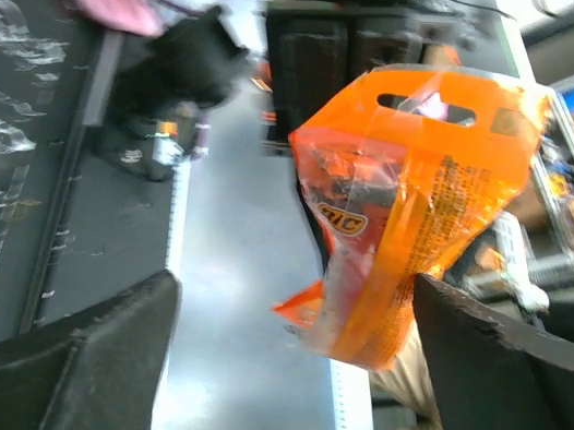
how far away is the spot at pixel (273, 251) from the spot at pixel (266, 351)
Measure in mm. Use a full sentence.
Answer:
The distance separating the spot at pixel (266, 351) and the spot at pixel (273, 251) is roughly 152 mm.
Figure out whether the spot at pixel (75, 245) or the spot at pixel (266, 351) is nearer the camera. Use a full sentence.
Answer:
The spot at pixel (266, 351) and the spot at pixel (75, 245) differ in depth, and the closer of them is the spot at pixel (75, 245).
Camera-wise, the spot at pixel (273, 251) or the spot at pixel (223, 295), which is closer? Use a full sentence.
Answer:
In this photo, of the spot at pixel (273, 251) and the spot at pixel (223, 295), the one closer to the camera is the spot at pixel (223, 295).
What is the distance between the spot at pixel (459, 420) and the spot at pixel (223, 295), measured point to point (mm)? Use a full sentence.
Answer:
The estimated distance from the spot at pixel (223, 295) to the spot at pixel (459, 420) is 439 mm.
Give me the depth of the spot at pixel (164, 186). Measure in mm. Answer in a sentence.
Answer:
The distance between the camera and the spot at pixel (164, 186) comes out to 498 mm.
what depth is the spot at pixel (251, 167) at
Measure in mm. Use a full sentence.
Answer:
From the look of it, the spot at pixel (251, 167) is 667 mm from the camera.
